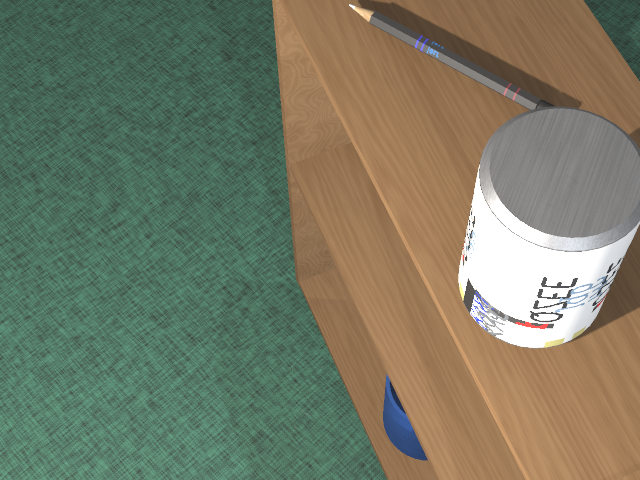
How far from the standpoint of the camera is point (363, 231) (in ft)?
2.691

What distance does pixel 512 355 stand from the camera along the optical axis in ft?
1.825

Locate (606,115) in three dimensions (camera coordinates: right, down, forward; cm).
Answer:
(16.1, -7.0, 62.6)

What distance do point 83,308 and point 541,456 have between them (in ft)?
1.935

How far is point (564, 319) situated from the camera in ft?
1.725

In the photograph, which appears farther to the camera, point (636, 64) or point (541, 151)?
point (636, 64)

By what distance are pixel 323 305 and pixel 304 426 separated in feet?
0.374

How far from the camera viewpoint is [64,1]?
1.202 m

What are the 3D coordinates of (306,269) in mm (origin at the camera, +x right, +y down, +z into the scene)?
(-12, 27, 1009)

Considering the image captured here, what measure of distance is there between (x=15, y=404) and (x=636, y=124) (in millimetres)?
607

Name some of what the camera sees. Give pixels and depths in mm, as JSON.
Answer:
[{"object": "pencil", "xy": [452, 59], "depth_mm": 637}]

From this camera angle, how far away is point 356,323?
1.002 meters

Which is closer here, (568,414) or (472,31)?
(568,414)

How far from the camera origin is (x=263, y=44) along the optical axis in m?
1.168

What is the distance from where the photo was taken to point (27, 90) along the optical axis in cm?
114.5

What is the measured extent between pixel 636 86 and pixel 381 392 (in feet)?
1.379

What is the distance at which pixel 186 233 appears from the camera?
1059mm

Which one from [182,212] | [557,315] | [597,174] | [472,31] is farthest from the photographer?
[182,212]
